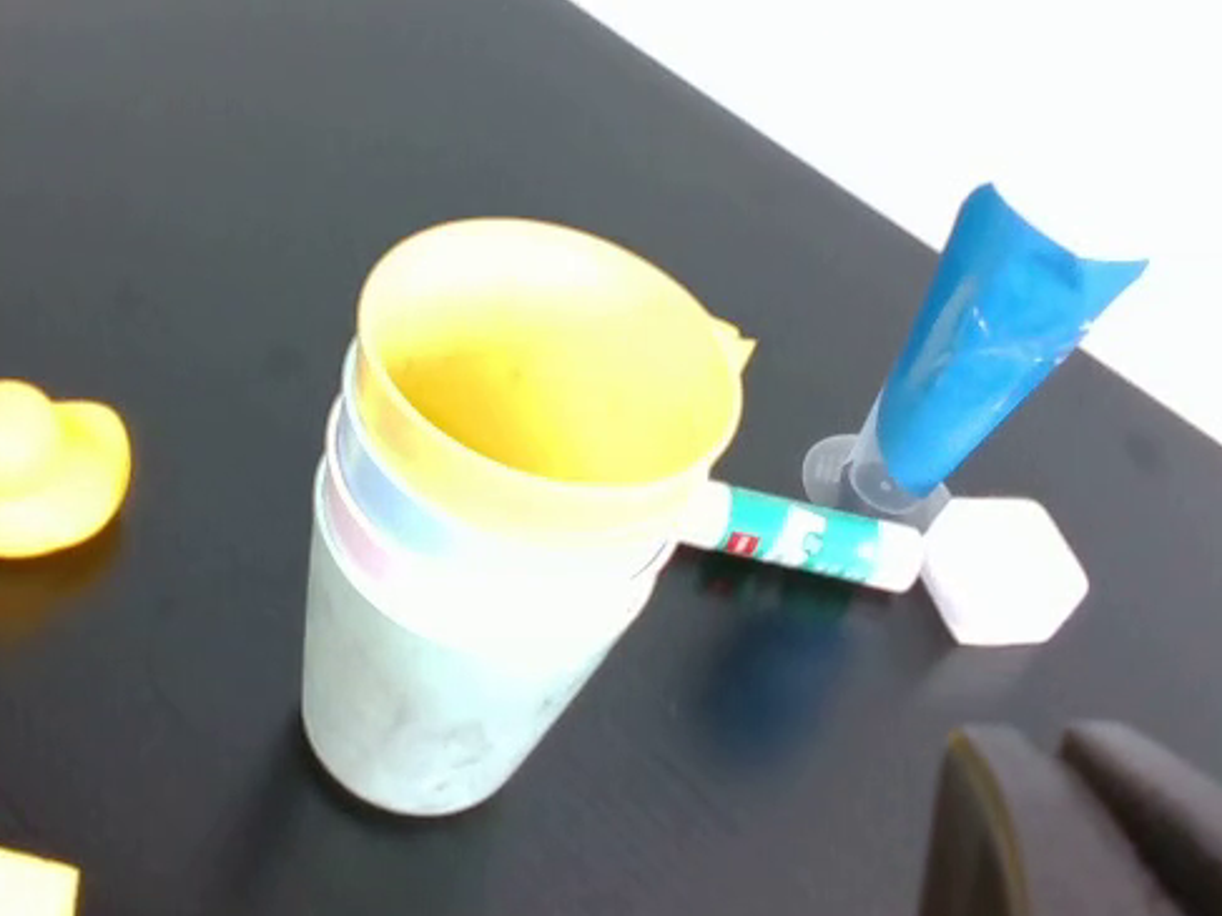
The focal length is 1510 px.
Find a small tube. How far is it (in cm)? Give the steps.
Location: (804, 535)
Edges: (796, 570), (811, 506)
Apparent span = sqrt((811 - 796)^2 + (570 - 506)^2) = 66 px
Physical span: about 1.9 cm
Depth = focal length * physical span / apparent span = 1510 * 1.9 / 66 = 43.5 cm
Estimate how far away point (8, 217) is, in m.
0.474
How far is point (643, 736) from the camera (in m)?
0.386
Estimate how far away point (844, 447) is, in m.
0.489
